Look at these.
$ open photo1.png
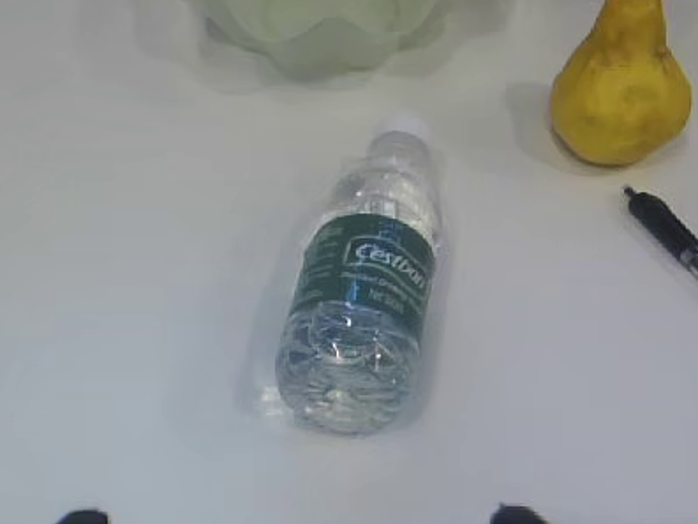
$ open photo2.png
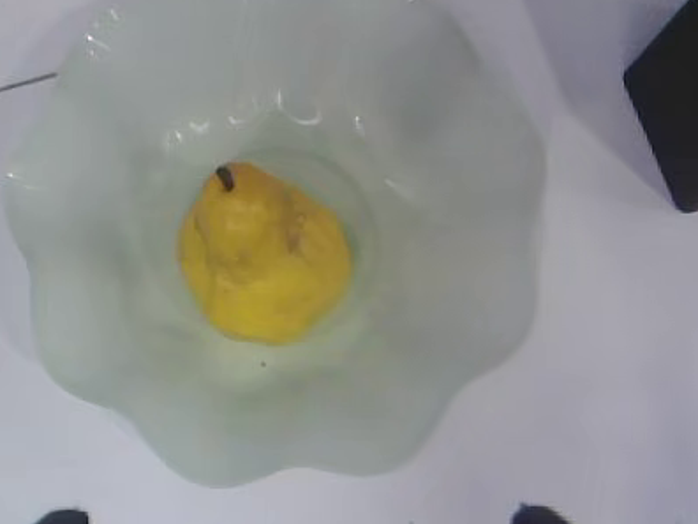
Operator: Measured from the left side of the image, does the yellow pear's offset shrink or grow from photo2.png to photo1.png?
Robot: Grow.
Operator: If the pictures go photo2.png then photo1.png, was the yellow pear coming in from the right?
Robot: No.
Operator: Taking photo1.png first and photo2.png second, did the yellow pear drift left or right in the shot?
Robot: Left.
